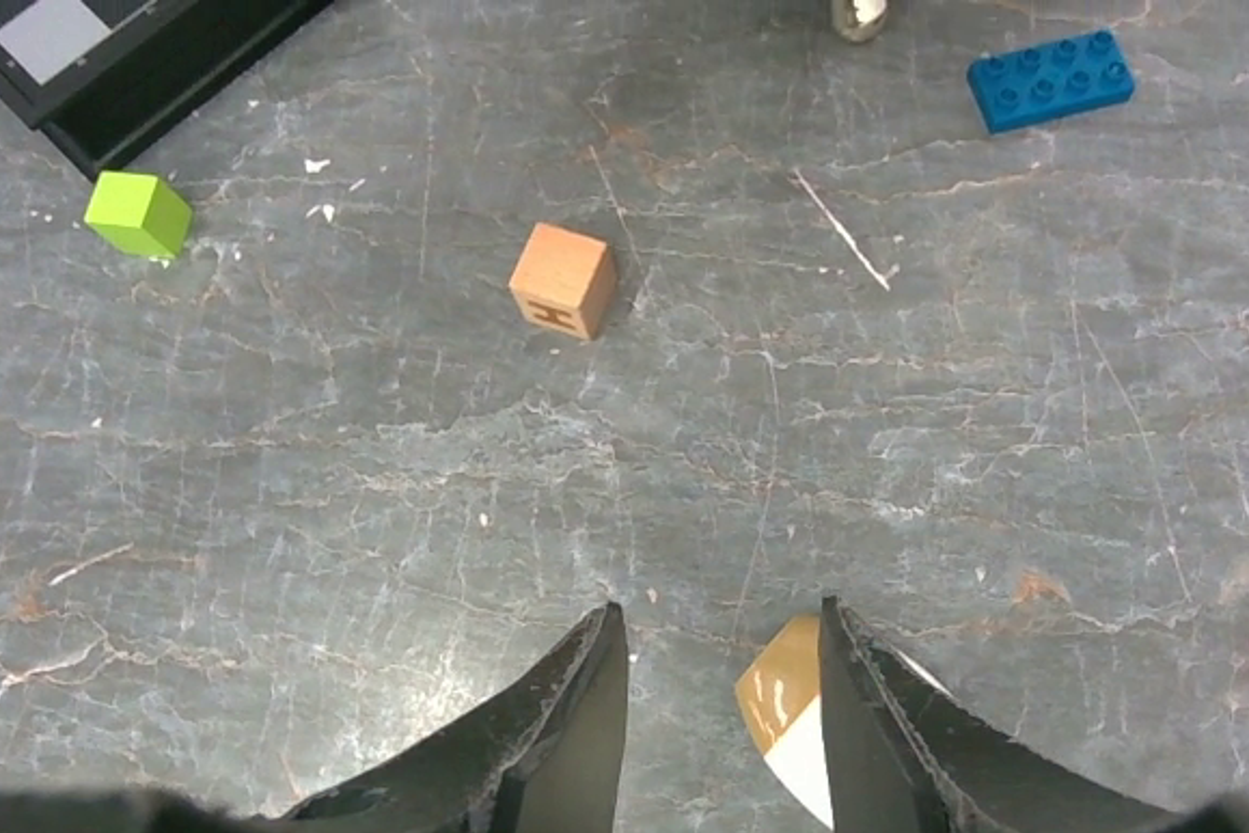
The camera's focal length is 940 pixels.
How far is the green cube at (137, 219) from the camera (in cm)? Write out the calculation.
True size ≈ 3.4 cm
Endpoints: (126, 252), (152, 176)
Size in pixels = √((152 - 126)² + (252 - 176)²) = 80 px
Depth = focal length × true size / size in pixels = 940 × 3.4 / 80 = 40.0 cm
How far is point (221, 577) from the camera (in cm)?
35.9
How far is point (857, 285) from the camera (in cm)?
38.3
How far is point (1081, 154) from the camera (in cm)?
39.5
